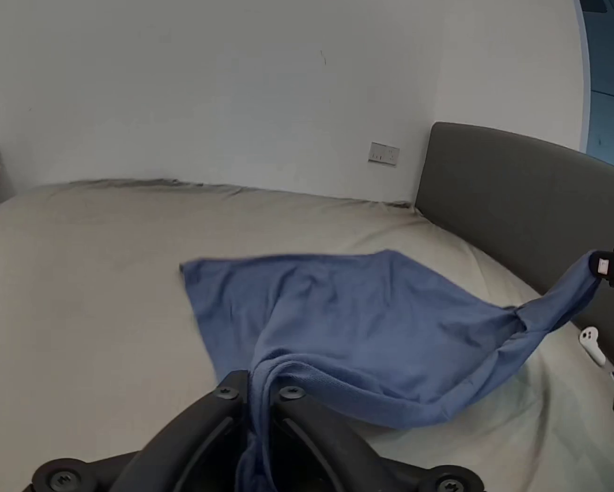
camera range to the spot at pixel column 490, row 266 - 84.0 cm.
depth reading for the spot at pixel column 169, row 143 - 98.5 cm.
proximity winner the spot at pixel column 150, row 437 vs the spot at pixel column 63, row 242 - The spot at pixel column 150, row 437.
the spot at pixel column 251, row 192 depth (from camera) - 110.4 cm.
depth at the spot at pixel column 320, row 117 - 113.1 cm.
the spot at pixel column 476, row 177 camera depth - 101.1 cm.
